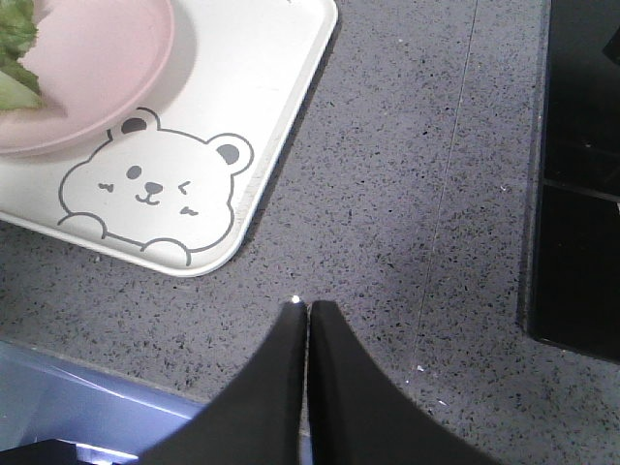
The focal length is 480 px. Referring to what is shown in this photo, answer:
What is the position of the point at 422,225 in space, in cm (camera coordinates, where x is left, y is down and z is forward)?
(-7.1, 0.5, 29.8)

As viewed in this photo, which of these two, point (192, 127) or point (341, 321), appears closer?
point (341, 321)

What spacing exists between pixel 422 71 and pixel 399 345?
21.3cm

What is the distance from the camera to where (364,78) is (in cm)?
35.9

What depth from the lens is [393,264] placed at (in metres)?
0.28

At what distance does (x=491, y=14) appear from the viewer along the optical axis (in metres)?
0.40

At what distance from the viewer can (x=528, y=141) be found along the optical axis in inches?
13.06

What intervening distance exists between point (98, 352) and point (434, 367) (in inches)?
7.01

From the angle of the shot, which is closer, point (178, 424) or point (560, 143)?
point (178, 424)

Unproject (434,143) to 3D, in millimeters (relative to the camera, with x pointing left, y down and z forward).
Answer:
(-87, -51, 330)

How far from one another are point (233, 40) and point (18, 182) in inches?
7.26

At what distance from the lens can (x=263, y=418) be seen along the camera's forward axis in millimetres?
68

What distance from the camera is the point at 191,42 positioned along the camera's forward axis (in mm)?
369

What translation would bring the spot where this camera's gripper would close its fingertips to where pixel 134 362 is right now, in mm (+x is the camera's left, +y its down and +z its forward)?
(91, 46, 130)

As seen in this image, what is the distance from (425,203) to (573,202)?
0.09 meters

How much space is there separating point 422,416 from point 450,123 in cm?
29.8

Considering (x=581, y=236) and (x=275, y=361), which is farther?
(x=581, y=236)

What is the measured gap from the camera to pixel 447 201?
307 millimetres

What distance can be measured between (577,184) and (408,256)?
0.404 ft

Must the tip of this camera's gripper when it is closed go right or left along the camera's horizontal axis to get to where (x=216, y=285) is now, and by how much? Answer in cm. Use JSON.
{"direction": "left", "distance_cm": 5.3}

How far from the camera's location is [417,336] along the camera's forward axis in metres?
0.26

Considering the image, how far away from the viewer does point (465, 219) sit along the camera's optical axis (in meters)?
0.30

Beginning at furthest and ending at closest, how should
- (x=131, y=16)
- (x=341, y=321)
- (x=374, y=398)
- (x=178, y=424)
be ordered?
1. (x=131, y=16)
2. (x=178, y=424)
3. (x=341, y=321)
4. (x=374, y=398)

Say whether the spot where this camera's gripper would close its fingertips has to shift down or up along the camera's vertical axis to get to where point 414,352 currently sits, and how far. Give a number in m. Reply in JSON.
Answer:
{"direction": "down", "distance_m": 0.044}

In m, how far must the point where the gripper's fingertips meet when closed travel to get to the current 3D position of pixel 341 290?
0.16

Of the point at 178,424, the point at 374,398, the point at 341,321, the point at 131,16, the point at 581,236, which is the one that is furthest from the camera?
the point at 131,16

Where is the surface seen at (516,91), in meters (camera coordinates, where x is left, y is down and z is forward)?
(-0.155, -0.094, 0.358)
